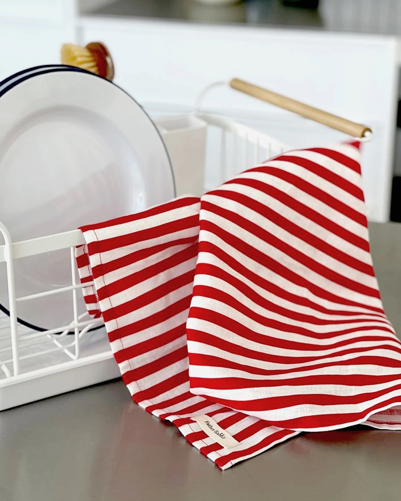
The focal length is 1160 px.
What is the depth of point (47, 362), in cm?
124.0
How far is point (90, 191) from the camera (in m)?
1.323
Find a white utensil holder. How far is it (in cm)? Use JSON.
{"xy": [185, 151], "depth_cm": 154.1}
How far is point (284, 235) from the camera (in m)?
1.306
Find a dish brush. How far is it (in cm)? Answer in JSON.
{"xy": [89, 58], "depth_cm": 140.9}
